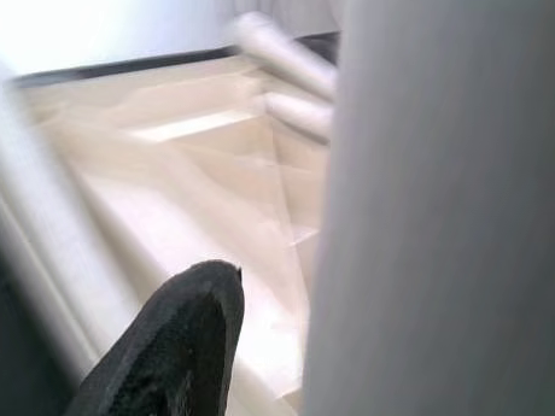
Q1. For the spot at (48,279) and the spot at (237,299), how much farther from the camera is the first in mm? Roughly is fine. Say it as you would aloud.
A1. one hundred fifty millimetres

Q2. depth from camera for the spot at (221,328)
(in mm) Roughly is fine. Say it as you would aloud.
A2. eighty-five millimetres

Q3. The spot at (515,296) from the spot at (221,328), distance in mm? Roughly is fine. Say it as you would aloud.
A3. forty-eight millimetres

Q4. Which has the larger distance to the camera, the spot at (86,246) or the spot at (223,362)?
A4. the spot at (86,246)

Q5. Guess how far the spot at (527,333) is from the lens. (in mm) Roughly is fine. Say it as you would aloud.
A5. seventy millimetres

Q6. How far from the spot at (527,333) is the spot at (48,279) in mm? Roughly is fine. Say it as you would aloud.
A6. two hundred twenty-six millimetres

